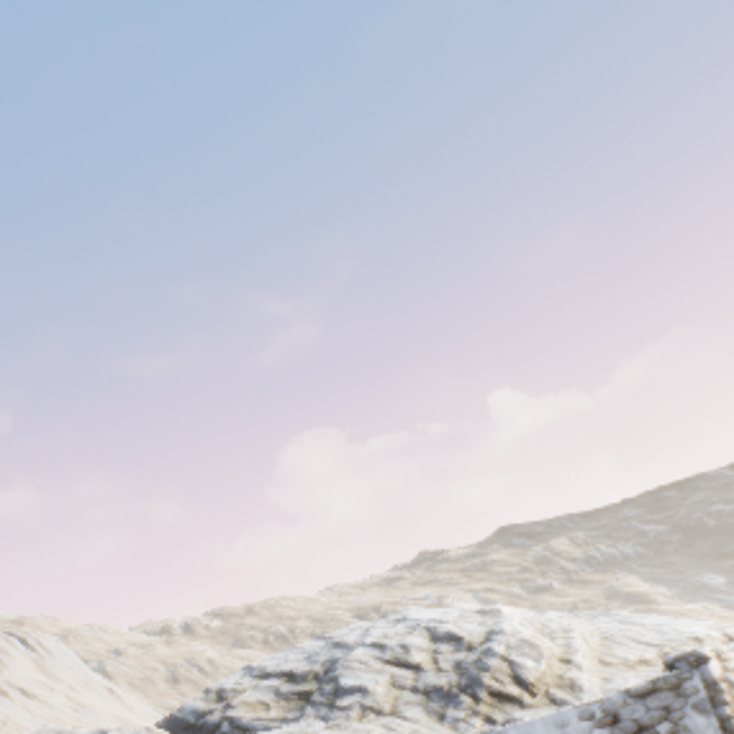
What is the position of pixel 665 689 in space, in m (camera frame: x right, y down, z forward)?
(4.25, 4.72, 11.61)

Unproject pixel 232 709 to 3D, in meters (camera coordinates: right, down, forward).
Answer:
(-3.46, 8.89, 19.50)

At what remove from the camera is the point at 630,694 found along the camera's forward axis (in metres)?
11.6

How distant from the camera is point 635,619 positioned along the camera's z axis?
90.3 ft

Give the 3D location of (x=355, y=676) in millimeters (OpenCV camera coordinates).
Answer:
(-301, 7970, 19760)

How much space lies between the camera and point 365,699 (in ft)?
60.7

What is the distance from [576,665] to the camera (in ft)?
65.7

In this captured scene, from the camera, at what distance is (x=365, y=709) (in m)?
18.1

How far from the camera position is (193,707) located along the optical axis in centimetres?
2049

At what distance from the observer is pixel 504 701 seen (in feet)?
59.6

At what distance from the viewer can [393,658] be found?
21172 millimetres

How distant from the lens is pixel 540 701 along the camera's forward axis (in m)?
18.1
